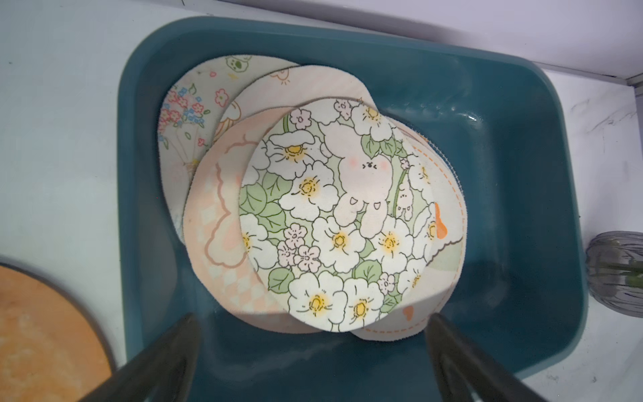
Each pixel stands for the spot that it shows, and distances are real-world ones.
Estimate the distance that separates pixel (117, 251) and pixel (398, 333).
9.6 inches
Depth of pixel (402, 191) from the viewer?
8.2 inches
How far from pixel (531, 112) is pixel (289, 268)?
10.8 inches
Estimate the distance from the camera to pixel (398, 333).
8.3 inches
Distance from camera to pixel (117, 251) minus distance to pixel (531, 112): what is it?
-2.1 inches
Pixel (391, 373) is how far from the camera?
7.2 inches
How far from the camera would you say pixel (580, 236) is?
8.2 inches
